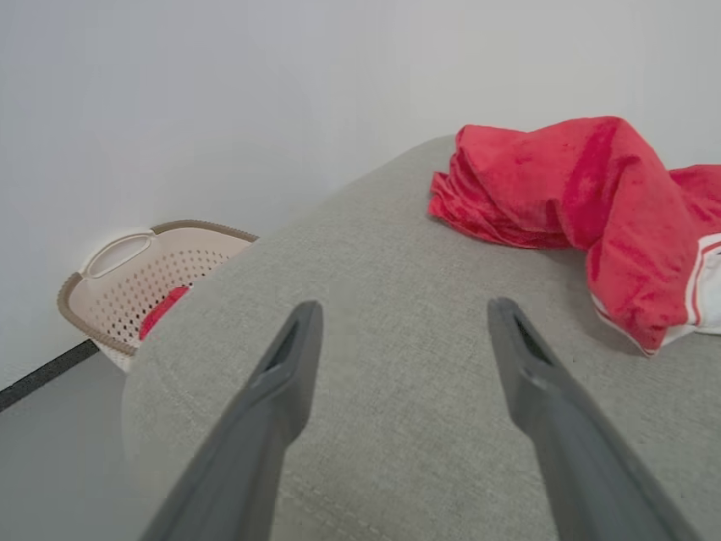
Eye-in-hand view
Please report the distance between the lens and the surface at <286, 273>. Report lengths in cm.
31.7 cm
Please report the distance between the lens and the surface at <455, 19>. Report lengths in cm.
60.7 cm
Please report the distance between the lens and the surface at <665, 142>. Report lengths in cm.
52.6 cm
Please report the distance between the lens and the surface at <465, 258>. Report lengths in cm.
30.9 cm
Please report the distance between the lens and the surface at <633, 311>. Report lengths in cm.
21.1 cm
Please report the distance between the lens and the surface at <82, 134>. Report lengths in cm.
62.1 cm
